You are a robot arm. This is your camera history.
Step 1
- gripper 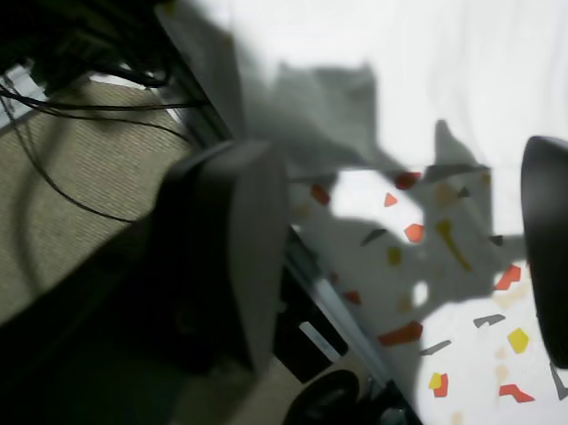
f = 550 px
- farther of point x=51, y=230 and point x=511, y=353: point x=51, y=230
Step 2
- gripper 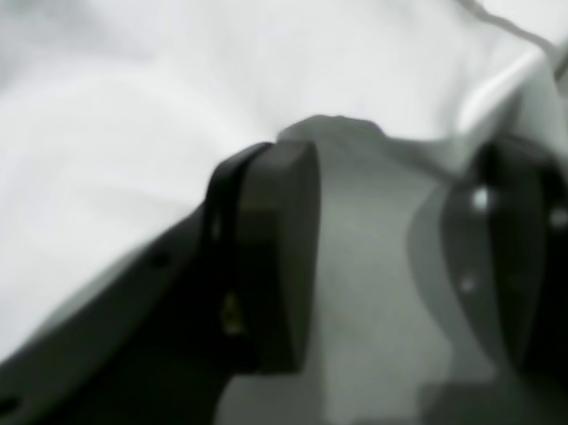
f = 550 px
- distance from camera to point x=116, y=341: 7.0 centimeters
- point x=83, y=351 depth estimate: 7.0 centimeters
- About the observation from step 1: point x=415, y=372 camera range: 25.3 centimeters
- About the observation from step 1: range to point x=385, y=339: 25.0 centimeters
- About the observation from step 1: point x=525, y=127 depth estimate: 23.4 centimeters
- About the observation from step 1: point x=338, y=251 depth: 24.1 centimeters
